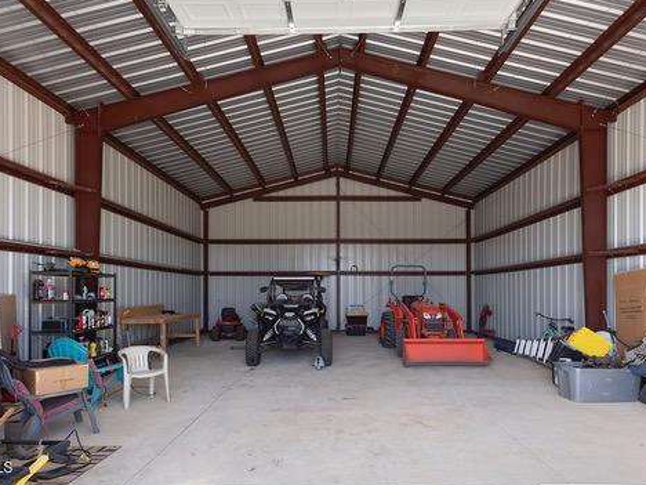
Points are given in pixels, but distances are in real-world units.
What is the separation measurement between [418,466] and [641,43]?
19.1ft

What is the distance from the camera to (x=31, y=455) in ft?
15.8

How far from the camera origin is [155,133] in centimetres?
1140

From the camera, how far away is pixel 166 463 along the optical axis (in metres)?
4.71

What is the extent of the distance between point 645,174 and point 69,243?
872cm

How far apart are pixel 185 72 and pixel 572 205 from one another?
23.4ft

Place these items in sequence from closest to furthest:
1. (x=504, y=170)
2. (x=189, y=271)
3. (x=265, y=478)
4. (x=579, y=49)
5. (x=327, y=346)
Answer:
(x=265, y=478) < (x=579, y=49) < (x=327, y=346) < (x=504, y=170) < (x=189, y=271)

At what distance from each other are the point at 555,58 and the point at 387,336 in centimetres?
737

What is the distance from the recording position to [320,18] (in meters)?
4.73

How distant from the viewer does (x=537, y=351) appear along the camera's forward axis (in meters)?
10.8

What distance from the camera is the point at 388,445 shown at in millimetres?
5180

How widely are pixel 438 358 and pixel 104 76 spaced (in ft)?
22.3

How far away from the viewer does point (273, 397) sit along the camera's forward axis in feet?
24.6

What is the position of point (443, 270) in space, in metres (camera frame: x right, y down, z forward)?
(3.73, 0.85, 17.86)

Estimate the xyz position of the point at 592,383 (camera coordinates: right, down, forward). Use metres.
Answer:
(3.24, 1.69, 6.91)

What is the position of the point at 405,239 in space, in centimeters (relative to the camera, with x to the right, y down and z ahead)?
(255, -9, 1796)

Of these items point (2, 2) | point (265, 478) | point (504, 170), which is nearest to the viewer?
point (265, 478)

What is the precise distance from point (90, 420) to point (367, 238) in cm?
1280

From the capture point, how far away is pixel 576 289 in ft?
34.3

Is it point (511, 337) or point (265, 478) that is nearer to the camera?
point (265, 478)

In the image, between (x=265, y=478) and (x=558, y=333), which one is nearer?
(x=265, y=478)

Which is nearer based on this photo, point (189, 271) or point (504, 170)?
point (504, 170)

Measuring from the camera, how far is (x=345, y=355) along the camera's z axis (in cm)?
1182
